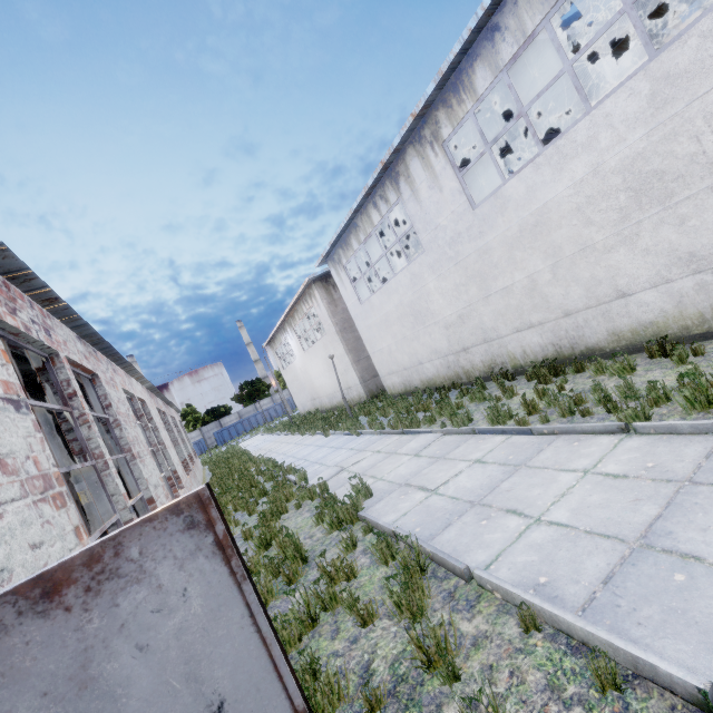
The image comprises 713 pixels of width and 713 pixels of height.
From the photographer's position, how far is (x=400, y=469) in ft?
24.7

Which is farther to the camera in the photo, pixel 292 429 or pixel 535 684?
pixel 292 429

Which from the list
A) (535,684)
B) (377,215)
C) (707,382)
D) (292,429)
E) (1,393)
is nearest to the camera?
(535,684)

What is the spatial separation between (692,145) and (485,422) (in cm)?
606

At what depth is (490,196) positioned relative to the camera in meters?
9.42

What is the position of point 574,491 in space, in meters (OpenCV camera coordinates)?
(2.52, 1.57, 4.12)

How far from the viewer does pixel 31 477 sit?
2.76 metres

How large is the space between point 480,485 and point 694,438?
101 inches

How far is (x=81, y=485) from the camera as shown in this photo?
155 feet

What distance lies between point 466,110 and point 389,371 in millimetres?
10905

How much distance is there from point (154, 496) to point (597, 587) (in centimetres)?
694

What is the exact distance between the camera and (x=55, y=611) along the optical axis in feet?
2.64

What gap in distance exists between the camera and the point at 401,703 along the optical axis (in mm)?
2623

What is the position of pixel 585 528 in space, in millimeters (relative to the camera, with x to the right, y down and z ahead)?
(2239, 1683, 3486)

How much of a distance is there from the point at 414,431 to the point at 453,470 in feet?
11.3

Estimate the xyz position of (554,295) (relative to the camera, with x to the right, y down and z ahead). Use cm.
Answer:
(496, -152, 894)

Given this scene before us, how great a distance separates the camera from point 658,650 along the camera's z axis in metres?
2.21

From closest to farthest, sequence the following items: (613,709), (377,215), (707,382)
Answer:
(613,709) → (707,382) → (377,215)

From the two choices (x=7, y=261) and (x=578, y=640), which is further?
(x=7, y=261)

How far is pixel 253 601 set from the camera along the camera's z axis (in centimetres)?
95

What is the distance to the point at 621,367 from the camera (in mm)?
6871

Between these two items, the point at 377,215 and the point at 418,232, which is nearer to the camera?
the point at 418,232

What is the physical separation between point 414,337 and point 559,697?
12700mm
